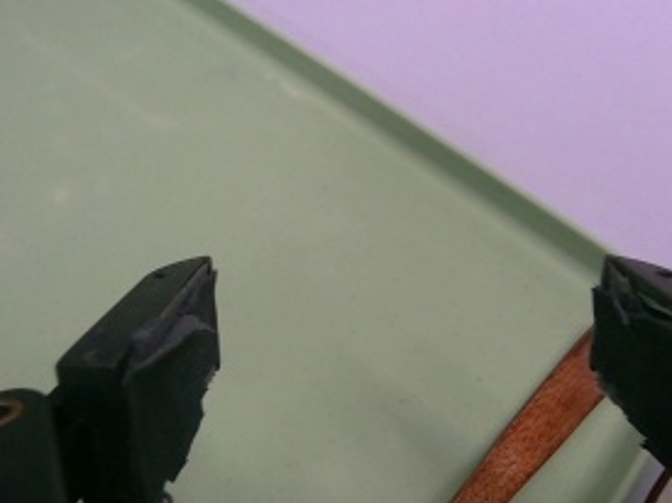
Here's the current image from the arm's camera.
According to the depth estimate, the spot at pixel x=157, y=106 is 0.22 m from the camera.
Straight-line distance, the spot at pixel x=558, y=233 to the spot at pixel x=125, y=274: 0.15 m.
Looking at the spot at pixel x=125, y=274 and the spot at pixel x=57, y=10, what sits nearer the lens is the spot at pixel x=125, y=274.
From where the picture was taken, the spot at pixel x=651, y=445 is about 0.08 m away.
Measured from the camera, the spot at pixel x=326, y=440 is 0.15 m away.
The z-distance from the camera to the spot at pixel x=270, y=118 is 0.22 m.
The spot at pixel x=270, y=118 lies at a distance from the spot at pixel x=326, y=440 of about 0.13 m.
